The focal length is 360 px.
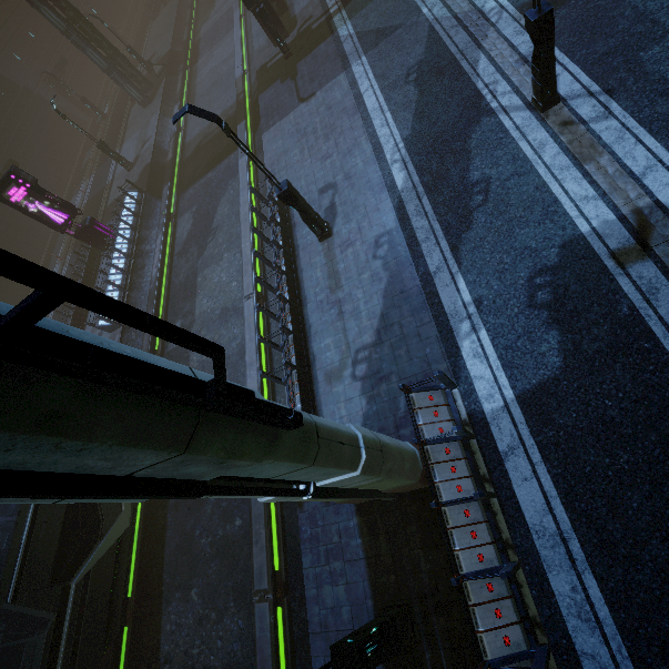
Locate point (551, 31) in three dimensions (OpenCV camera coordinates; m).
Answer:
(5.15, -7.17, 8.31)

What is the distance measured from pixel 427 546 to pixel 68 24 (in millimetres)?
39403

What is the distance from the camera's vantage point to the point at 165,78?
1268 inches

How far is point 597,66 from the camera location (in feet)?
31.5

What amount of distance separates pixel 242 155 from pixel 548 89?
49.4 ft

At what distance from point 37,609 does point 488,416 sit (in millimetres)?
12710

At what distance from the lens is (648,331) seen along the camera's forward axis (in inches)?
270

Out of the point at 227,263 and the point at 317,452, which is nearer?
the point at 317,452

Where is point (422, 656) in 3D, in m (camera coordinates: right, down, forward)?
(1.71, 6.27, 6.90)

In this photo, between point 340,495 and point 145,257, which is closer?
point 340,495

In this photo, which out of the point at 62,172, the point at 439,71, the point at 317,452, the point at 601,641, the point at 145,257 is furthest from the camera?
the point at 62,172

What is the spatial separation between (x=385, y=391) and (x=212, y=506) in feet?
25.7

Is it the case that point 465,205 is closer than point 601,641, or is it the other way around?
point 601,641

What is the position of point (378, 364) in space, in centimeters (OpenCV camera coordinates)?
(123, 83, 979)

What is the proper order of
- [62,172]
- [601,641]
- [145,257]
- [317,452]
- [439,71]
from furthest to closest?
[62,172] > [145,257] > [439,71] > [601,641] > [317,452]

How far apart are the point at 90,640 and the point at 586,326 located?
1548cm

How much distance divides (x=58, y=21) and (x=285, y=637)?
39886 mm

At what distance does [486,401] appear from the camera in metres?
7.97

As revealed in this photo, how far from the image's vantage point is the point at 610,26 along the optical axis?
9.84 m

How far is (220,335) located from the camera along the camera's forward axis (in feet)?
51.9

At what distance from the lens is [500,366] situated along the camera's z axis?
26.5ft

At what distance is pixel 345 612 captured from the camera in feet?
26.0

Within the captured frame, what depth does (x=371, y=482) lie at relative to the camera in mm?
5962
